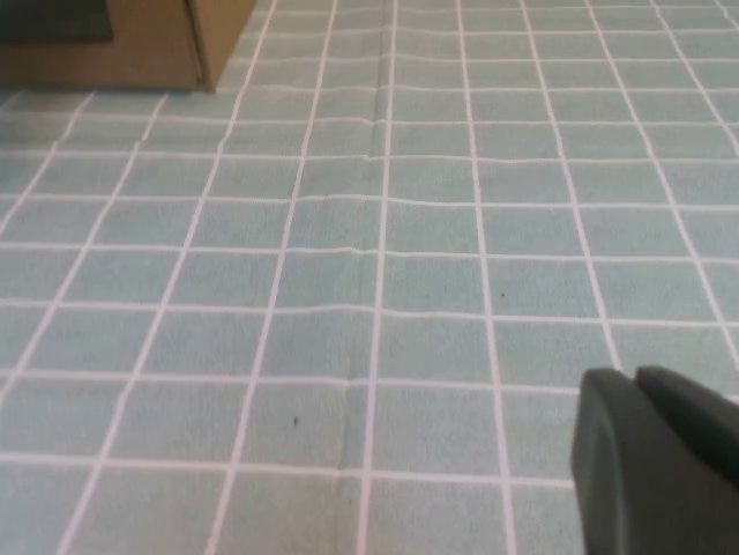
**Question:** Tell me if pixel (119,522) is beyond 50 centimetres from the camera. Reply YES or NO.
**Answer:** NO.

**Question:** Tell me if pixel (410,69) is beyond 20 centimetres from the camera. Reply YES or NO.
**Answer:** YES.

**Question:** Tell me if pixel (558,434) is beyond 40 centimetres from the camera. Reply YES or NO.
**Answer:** NO.

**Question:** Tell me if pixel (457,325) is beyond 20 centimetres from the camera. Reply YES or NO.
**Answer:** YES.

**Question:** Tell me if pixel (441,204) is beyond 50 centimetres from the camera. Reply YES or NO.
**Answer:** NO.

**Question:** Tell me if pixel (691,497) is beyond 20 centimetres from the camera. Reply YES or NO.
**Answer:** NO.

